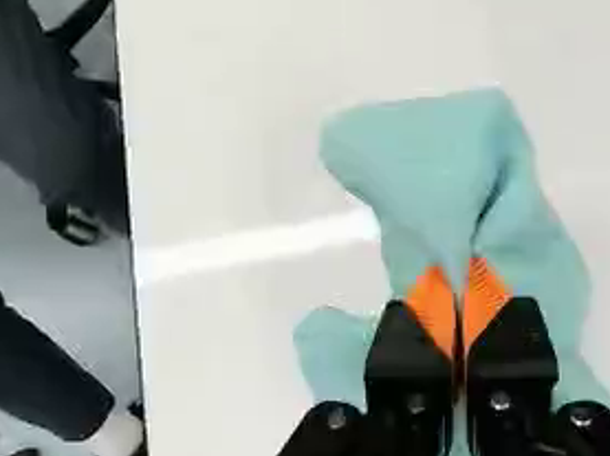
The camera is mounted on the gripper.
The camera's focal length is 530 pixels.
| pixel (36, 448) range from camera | 135.4 cm |
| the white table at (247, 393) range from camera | 42.2 cm |
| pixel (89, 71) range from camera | 145.2 cm |
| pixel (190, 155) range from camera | 46.6 cm |
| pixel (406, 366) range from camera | 13.2 cm |
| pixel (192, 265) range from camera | 44.9 cm |
